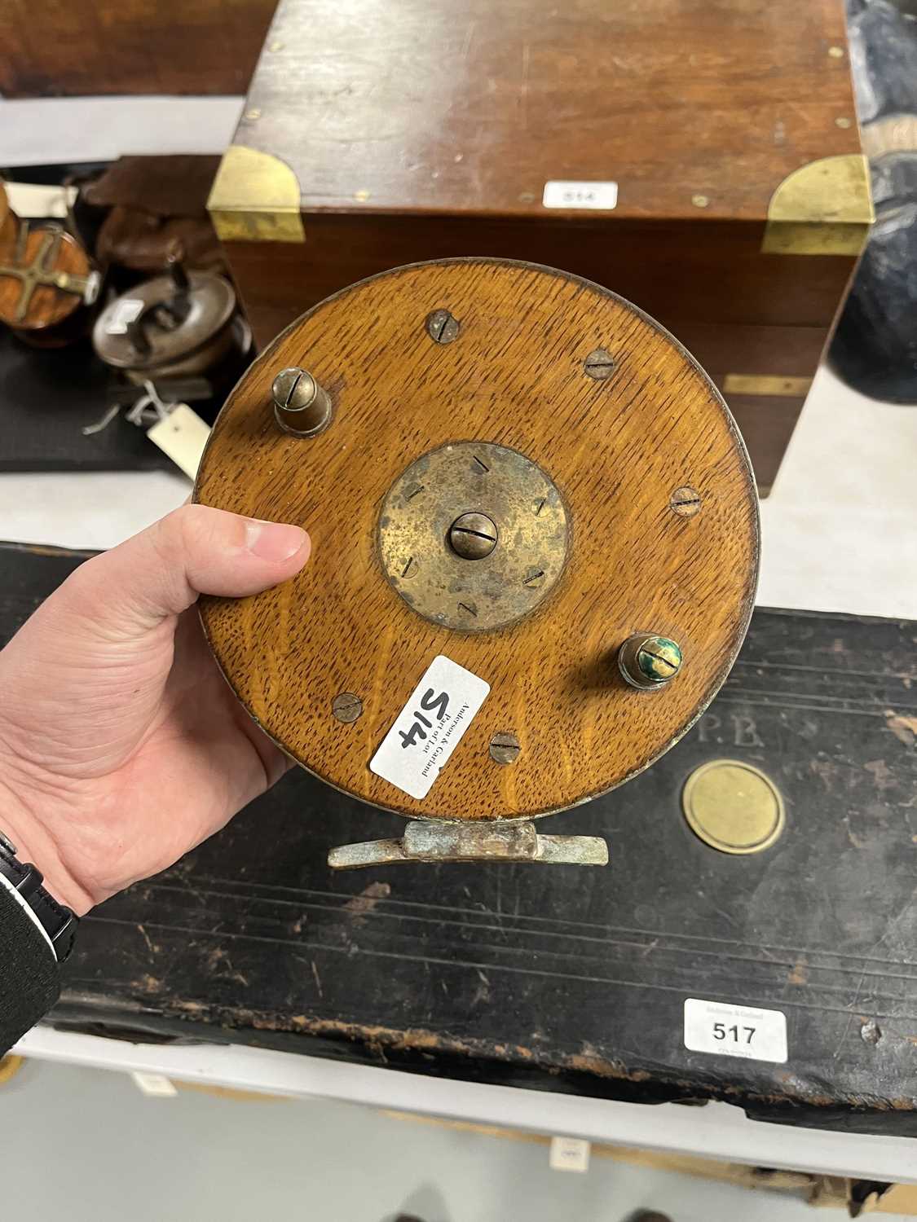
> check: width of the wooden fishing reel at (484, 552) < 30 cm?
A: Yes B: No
A: Yes
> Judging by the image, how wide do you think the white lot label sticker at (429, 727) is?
1.8 cm
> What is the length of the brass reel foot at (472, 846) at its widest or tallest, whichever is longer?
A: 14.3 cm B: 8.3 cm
B: 8.3 cm
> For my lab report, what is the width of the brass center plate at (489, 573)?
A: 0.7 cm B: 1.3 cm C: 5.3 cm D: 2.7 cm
C: 5.3 cm
